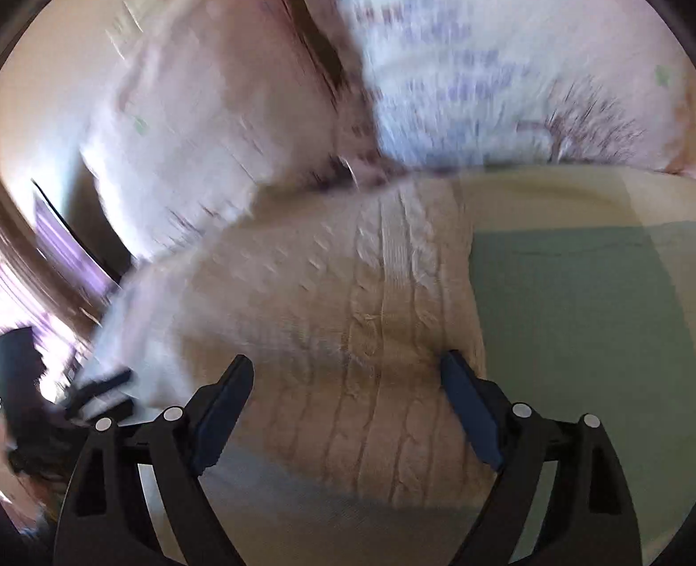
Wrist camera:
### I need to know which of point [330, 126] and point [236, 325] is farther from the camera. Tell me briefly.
That's point [330, 126].

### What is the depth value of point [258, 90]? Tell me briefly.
Roughly 215 millimeters.

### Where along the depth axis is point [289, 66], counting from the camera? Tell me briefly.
Looks like 207 millimeters.

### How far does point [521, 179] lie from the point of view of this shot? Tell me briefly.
Roughly 189 millimeters from the viewpoint.

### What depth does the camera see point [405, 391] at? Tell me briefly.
That's 102 millimeters.

